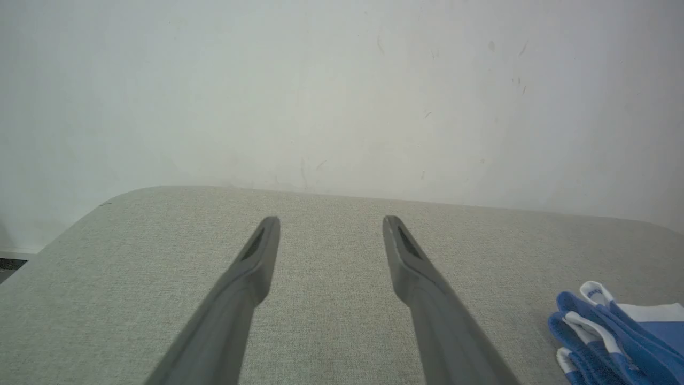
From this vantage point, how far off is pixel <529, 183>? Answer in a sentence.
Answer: It's roughly 24.0 inches from the lens.
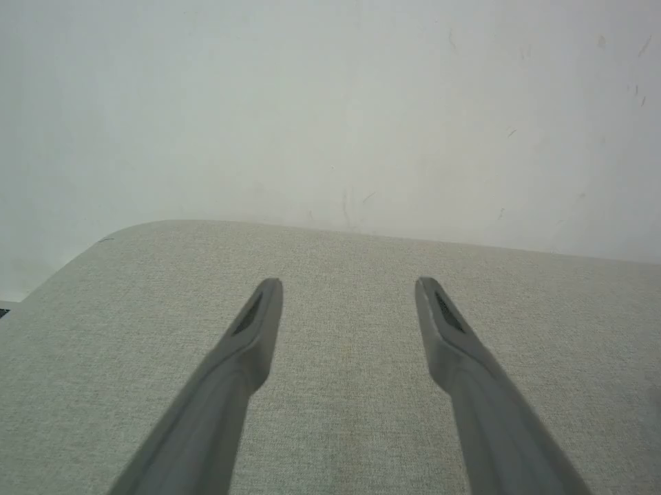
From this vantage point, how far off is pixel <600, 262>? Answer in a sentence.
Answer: It's roughly 15.5 inches from the lens.
